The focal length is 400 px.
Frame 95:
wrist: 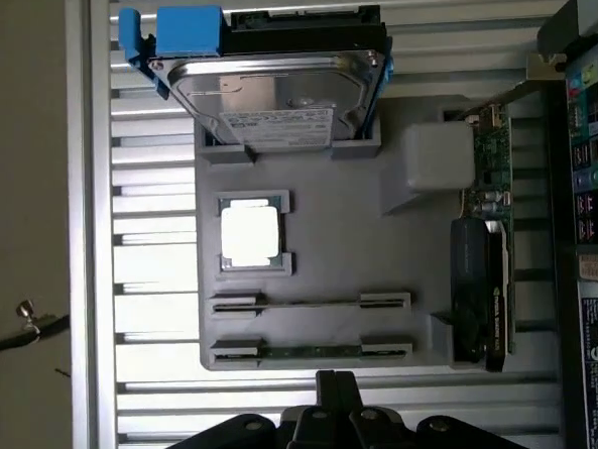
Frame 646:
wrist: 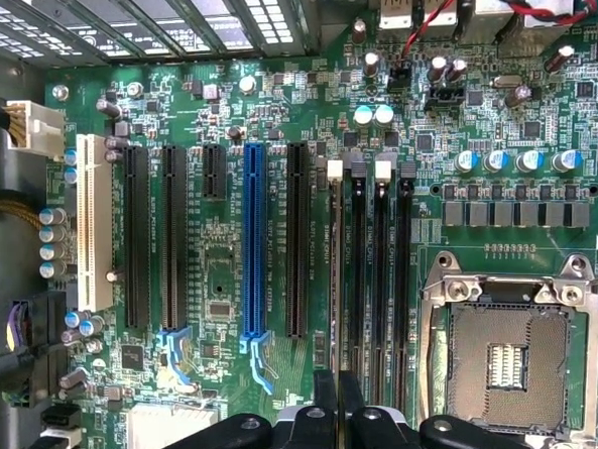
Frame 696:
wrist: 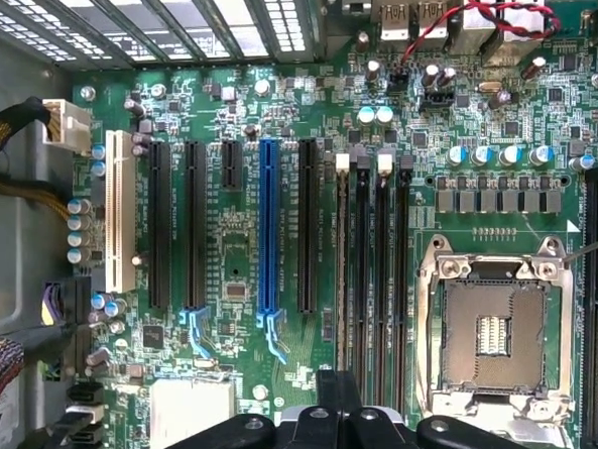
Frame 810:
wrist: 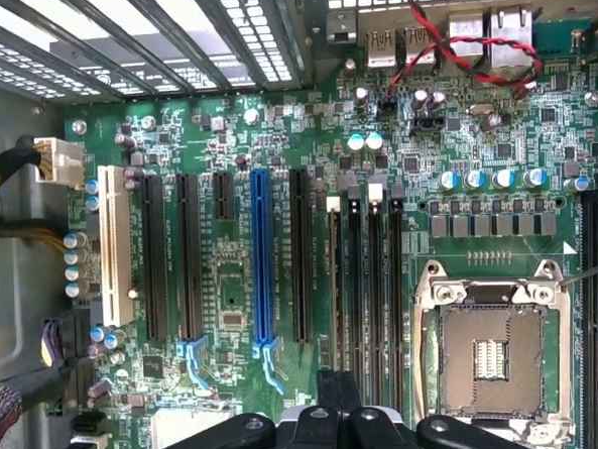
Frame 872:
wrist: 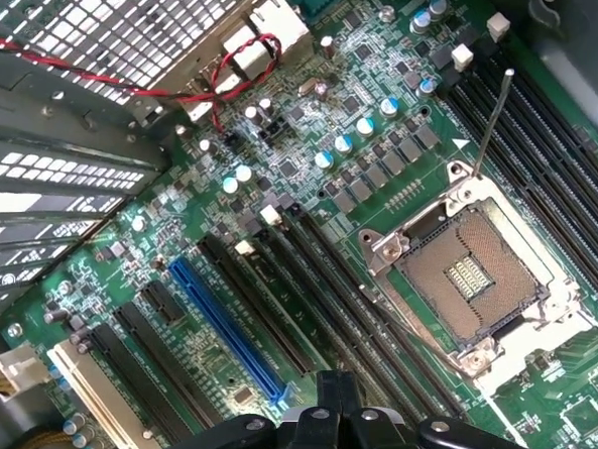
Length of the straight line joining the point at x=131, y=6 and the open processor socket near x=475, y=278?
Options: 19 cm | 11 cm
19 cm

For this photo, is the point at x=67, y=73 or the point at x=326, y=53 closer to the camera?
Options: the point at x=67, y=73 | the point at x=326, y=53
the point at x=67, y=73

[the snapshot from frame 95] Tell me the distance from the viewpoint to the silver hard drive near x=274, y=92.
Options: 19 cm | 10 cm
19 cm

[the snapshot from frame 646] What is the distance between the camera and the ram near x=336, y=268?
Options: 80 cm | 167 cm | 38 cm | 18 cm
18 cm

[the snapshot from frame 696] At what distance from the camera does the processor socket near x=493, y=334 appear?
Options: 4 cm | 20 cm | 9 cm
20 cm

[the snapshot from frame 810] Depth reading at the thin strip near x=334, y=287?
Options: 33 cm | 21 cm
21 cm

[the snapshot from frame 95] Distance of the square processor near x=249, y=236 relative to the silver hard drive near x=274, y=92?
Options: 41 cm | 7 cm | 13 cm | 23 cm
13 cm

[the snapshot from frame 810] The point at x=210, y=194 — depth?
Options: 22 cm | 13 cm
22 cm

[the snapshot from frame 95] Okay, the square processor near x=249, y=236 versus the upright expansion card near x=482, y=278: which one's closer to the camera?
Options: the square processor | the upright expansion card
the upright expansion card

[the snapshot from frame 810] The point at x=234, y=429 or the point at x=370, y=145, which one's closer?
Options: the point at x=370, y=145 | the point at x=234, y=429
the point at x=234, y=429

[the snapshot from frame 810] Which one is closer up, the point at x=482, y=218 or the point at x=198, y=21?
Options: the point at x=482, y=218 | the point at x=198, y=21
the point at x=198, y=21

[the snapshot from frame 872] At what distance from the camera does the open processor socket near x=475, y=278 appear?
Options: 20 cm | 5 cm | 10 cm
20 cm

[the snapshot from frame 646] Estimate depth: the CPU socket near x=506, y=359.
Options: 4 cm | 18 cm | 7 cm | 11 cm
18 cm

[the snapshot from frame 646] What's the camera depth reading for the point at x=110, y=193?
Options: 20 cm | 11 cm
20 cm

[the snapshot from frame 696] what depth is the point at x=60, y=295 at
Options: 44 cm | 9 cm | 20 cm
20 cm

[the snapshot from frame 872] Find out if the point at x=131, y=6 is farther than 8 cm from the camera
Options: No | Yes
Yes

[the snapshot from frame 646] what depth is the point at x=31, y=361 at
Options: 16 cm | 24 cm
16 cm

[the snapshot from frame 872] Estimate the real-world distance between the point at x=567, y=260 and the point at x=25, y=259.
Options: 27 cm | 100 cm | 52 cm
27 cm

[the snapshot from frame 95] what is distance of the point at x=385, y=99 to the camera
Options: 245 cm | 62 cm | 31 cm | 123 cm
31 cm

